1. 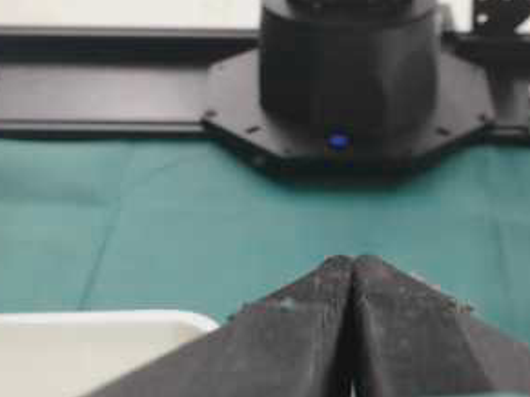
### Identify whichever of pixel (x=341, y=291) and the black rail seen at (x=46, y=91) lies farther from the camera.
The black rail seen at (x=46, y=91)

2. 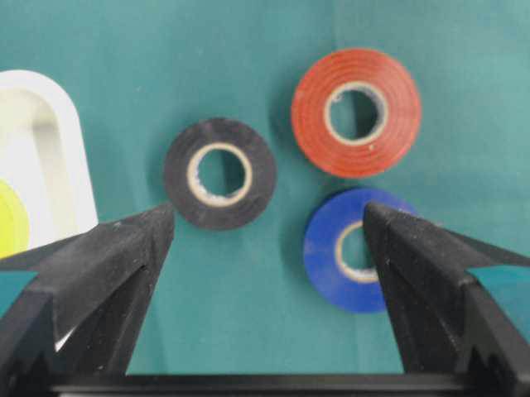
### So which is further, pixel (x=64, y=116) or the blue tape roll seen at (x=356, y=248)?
The blue tape roll seen at (x=356, y=248)

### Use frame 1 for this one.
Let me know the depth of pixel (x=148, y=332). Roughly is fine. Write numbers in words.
Fifty-seven centimetres

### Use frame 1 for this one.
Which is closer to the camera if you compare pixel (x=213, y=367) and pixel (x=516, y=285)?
Pixel (x=213, y=367)

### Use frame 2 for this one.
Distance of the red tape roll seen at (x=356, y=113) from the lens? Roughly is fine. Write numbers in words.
Thirty-three centimetres

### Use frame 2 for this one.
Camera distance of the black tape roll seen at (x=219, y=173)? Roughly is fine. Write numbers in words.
Thirty-three centimetres

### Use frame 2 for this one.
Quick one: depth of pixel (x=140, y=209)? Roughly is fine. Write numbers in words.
Thirty-three centimetres

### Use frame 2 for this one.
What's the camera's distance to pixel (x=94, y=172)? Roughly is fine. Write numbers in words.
Thirty-three centimetres

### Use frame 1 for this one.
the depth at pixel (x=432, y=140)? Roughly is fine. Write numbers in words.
Eighty-one centimetres

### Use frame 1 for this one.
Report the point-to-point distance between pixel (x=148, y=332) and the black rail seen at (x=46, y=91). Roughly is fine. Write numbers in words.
Forty-one centimetres

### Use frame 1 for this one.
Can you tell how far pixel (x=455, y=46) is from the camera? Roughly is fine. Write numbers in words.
Ninety-five centimetres

